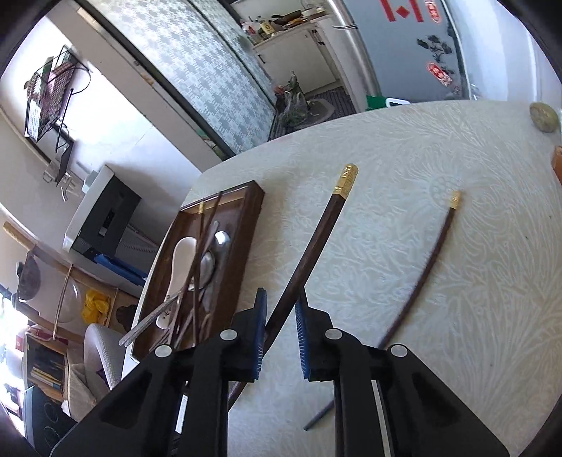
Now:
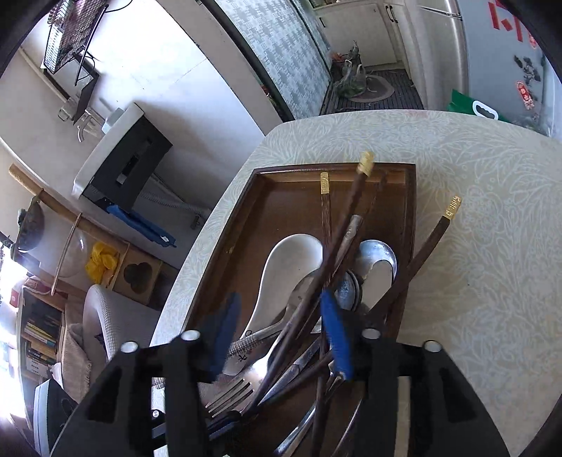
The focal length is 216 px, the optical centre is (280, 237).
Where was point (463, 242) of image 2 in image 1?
[289, 219]
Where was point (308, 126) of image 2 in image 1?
[218, 170]
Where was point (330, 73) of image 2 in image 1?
[275, 107]
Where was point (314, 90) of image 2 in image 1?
[257, 128]
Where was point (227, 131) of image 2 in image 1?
[180, 181]
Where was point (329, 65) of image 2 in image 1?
[273, 98]
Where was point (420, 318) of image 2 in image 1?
[256, 273]
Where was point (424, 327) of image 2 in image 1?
[259, 278]
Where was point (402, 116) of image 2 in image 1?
[274, 144]
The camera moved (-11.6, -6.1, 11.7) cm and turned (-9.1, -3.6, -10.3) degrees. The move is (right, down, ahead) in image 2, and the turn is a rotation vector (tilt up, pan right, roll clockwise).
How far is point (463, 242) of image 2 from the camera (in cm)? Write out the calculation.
In image 1: (289, 219)
Lens distortion: too large to triangulate
Depth by eye: about 12.9 cm
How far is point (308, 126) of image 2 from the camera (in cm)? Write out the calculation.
In image 1: (218, 170)
Lens distortion: too large to triangulate
Depth by eye: about 29.9 cm
